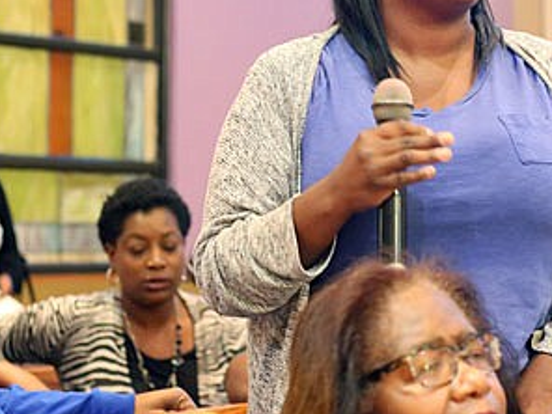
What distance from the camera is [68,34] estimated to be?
289 inches

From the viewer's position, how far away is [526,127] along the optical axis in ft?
6.66

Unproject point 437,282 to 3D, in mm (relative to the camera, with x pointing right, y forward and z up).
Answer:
(171, 1793, -80)

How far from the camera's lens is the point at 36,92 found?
7229 millimetres

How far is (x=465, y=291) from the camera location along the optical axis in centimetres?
183

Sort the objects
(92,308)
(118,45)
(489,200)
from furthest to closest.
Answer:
(118,45) → (92,308) → (489,200)

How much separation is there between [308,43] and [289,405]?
0.56m

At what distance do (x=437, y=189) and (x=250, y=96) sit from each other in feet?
0.86

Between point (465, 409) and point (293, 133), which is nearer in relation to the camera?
point (465, 409)

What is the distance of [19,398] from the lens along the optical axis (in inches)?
112

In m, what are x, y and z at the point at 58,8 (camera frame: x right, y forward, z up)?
(-0.93, 7.30, 0.85)

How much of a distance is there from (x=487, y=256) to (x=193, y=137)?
5.77 metres

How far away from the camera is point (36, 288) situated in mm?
7117

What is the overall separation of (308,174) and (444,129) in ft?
0.58

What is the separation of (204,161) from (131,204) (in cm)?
342

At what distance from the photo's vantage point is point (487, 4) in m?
2.20

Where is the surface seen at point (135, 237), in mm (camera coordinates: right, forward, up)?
(-352, 4273, -77)

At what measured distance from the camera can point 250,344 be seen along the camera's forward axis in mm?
2102

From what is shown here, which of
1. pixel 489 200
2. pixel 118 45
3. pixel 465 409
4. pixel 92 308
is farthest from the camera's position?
pixel 118 45

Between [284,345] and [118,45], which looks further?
[118,45]

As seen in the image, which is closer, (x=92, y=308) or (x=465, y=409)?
(x=465, y=409)

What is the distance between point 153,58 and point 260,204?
18.6ft

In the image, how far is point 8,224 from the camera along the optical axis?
255 inches
